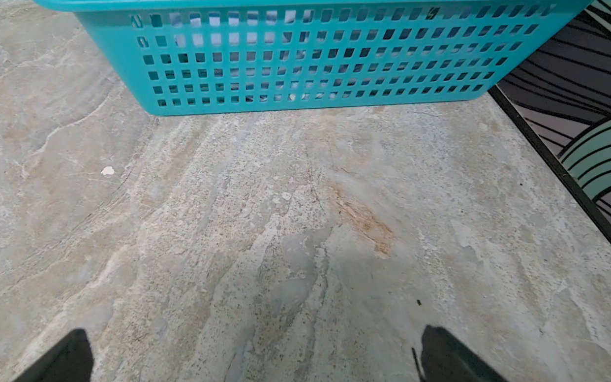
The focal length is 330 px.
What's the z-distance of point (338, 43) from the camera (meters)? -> Approximately 0.206 meters.
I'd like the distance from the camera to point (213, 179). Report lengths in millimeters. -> Approximately 220 millimeters.
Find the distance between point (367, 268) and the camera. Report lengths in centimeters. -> Approximately 20.5 centimeters.
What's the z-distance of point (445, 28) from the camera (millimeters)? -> Approximately 214 millimeters.
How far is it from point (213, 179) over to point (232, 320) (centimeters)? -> Approximately 8.7 centimeters.
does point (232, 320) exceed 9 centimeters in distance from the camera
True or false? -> True.
